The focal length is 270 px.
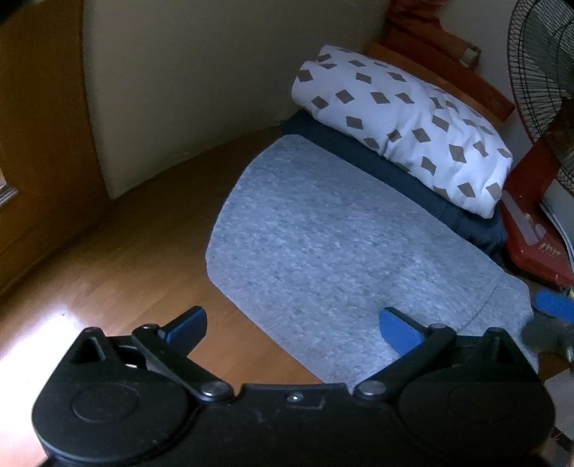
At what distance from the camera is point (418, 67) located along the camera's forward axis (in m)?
0.453

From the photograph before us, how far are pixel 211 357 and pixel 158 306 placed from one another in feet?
0.202

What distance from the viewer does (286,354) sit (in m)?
0.196

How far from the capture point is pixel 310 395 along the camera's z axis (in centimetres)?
5.9

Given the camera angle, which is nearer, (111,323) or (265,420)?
(265,420)

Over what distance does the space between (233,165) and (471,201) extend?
0.277 m

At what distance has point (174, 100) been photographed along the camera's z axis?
0.239 meters

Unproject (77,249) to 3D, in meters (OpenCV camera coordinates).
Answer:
(-0.217, 0.003, 0.207)

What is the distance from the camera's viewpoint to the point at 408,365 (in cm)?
7.0

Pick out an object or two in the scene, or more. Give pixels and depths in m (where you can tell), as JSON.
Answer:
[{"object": "folded grey cloth", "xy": [344, 247]}, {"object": "black fan", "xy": [541, 72]}, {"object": "dark blue cloth", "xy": [426, 194], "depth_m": 0.205}, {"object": "plain pale wall", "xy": [201, 79], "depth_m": 0.248}, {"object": "brown wooden floor", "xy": [118, 259], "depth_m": 0.215}]

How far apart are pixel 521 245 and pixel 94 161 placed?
1.811ft

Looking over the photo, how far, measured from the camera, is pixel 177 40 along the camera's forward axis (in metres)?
0.190

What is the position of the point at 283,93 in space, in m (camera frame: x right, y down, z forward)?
(-0.017, -0.239, 0.375)

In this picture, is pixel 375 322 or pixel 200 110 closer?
pixel 375 322

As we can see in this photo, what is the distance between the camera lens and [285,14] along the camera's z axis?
0.265 meters

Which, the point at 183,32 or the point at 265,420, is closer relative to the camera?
the point at 265,420

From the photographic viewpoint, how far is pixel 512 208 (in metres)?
0.339

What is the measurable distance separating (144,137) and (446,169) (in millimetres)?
288
